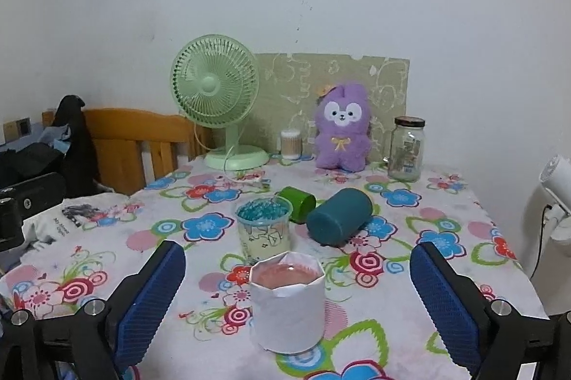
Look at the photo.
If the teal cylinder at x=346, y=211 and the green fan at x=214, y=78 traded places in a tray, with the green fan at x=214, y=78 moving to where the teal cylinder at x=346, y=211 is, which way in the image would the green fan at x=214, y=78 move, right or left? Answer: Right.
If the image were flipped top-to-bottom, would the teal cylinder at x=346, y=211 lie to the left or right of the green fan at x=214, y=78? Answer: Right.
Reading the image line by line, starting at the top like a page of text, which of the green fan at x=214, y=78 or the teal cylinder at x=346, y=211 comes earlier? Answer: The green fan.
